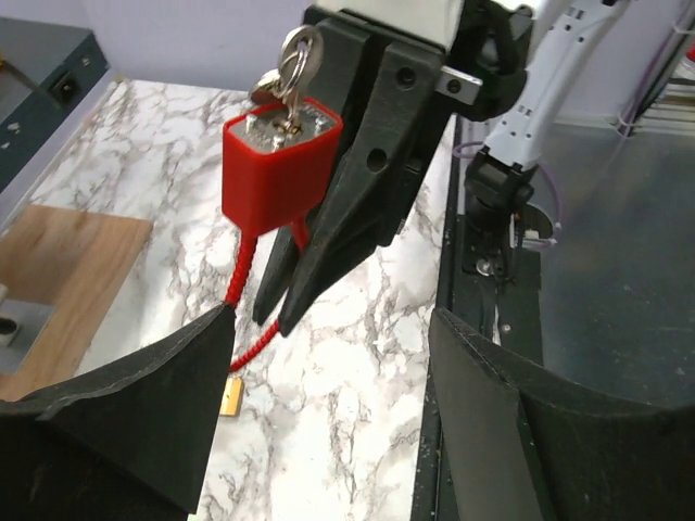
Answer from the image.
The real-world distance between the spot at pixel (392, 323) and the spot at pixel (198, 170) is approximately 445 millimeters.
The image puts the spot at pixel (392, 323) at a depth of 587 millimeters.
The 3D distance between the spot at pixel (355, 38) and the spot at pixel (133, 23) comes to 885 millimeters.
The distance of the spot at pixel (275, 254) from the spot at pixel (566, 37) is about 432 millimeters.
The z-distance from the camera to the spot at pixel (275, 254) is 177 millimeters.
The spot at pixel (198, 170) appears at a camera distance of 754 millimeters.
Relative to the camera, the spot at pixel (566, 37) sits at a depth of 437 millimeters.
